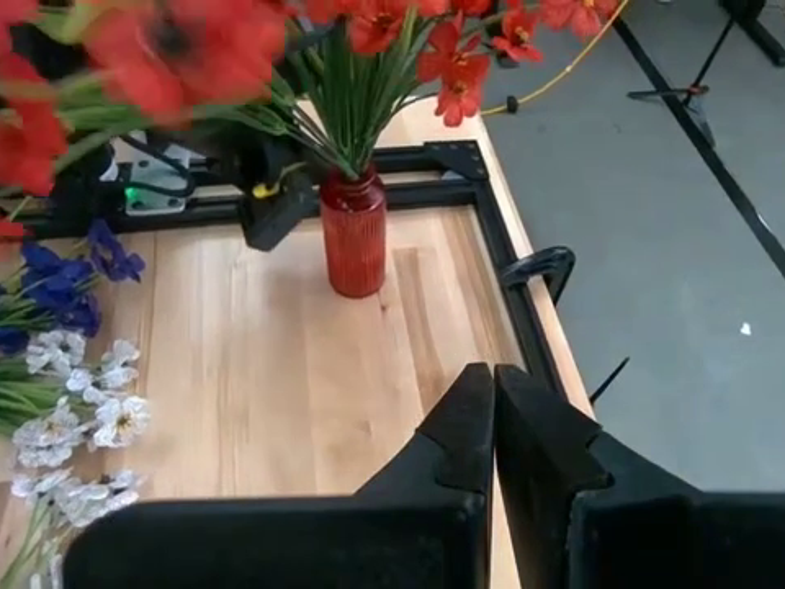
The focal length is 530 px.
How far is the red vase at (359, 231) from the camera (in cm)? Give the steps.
Physical span ≈ 4.9 cm
Edge pixels: (325, 236), (385, 228)
Apparent span = √((385 - 325)² + (236 - 228)²) = 61 px
Depth = focal length · physical span / apparent span = 530 · 4.9 / 61 = 42.6 cm
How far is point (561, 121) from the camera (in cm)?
207.6
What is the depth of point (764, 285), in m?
1.711
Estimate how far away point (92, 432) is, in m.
0.361
